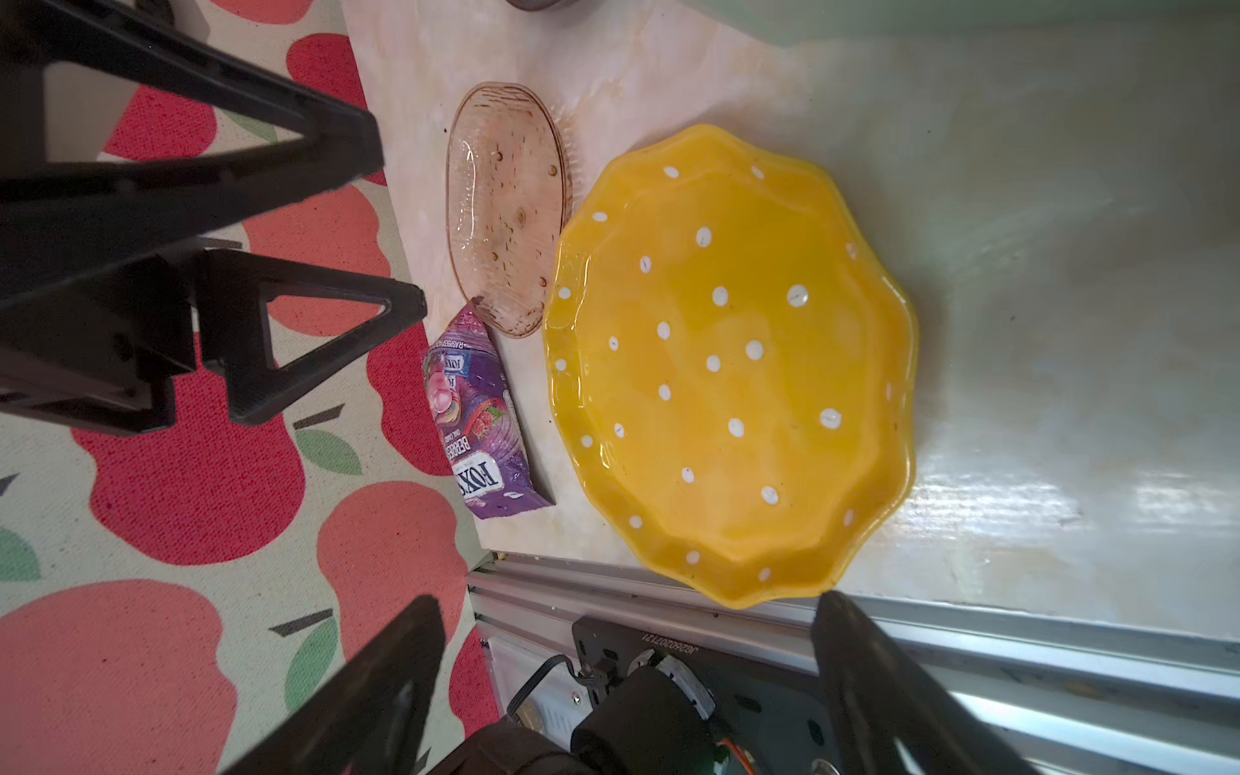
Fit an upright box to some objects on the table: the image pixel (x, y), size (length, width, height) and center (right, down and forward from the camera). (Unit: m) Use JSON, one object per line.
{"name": "yellow polka dot plate", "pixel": [731, 361], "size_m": [0.189, 0.188, 0.023], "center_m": [0.032, -0.006, 0.207]}

